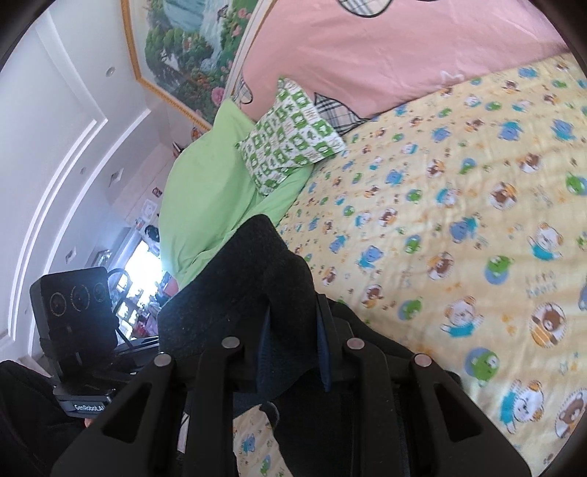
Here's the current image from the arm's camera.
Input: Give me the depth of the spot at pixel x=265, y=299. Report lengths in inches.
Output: 3.9 in
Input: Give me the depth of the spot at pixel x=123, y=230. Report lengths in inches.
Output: 120.9 in
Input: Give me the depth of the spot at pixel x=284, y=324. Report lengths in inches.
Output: 3.7 in
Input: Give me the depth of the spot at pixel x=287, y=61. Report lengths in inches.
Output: 15.5 in
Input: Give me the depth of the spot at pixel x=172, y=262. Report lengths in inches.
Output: 31.7 in
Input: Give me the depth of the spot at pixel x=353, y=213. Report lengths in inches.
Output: 13.9 in
